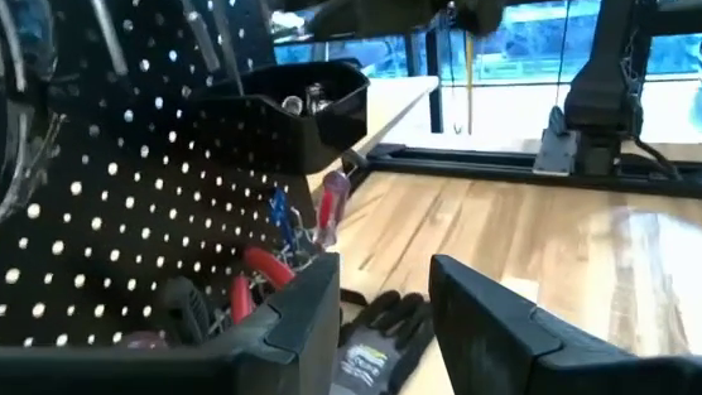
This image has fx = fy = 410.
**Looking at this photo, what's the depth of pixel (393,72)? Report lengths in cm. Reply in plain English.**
The range from the camera to pixel (393,72) is 334.3 centimeters.

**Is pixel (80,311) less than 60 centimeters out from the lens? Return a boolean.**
true

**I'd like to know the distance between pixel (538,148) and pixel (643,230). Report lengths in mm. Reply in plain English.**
From pixel (538,148) to pixel (643,230) it is 246 millimeters.

